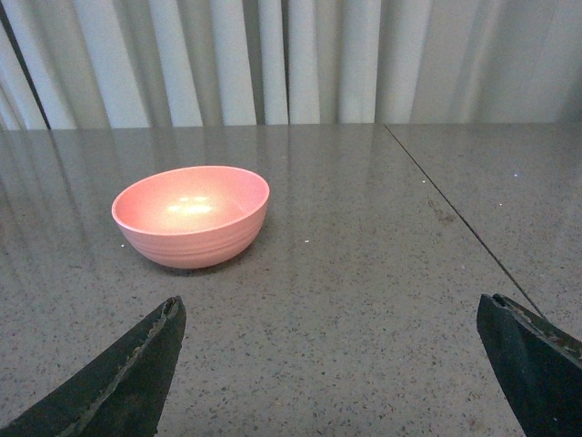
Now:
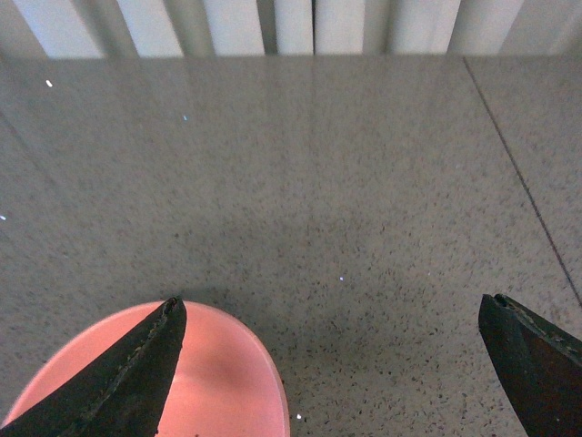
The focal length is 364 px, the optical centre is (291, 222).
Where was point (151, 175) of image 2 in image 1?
hidden
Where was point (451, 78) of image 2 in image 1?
[378, 133]
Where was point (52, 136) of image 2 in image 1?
[113, 162]
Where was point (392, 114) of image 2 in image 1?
[340, 146]
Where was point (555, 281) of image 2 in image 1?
[440, 197]
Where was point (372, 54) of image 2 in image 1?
[327, 124]
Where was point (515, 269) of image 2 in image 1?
[416, 194]
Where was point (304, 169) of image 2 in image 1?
[284, 167]
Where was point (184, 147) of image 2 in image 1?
[204, 163]
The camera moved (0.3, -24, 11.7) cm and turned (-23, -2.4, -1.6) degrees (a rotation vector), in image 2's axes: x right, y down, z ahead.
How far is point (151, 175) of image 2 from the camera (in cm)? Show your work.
Match in image 1: hidden, so can't triangulate
Depth: about 36.0 cm
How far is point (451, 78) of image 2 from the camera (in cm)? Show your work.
Match in image 1: (378, 133)
Lens distortion: small
Without the rotation = (378, 133) rotated by (23, 2.4, 1.6) degrees = (420, -49)
Disparity in y = -49 - 78 = -127 px
Pixels from centre = -49 - 222 = -271 px
Depth = (focal length * move down - pixels from centre * move ahead) / disparity = (364 * (-24) - (-271) * 11.7) / (-127) = (-8736 - (-3170.7)) / (-127) = -5565.3 / (-127) = 43.8 cm
